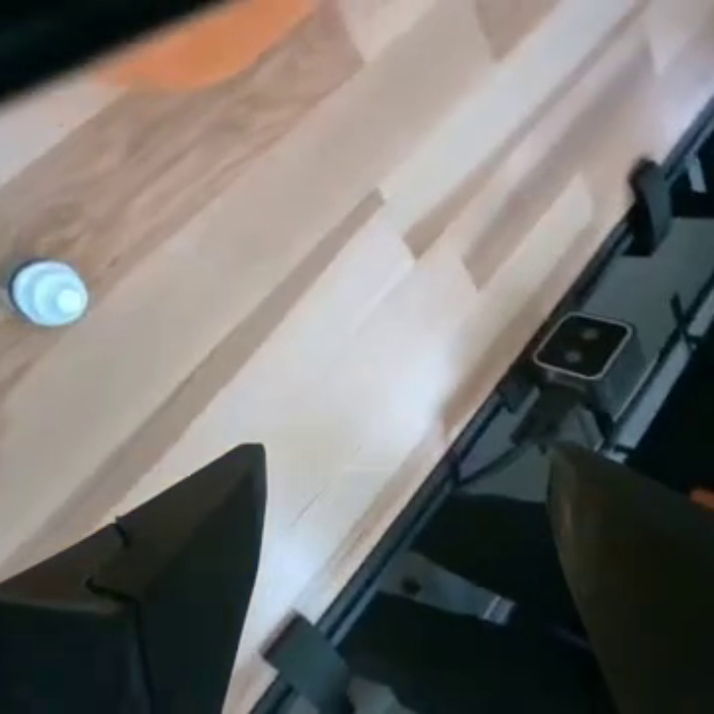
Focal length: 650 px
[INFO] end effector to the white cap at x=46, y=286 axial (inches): 2.9
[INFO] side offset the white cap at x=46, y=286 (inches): 3.7 to the left
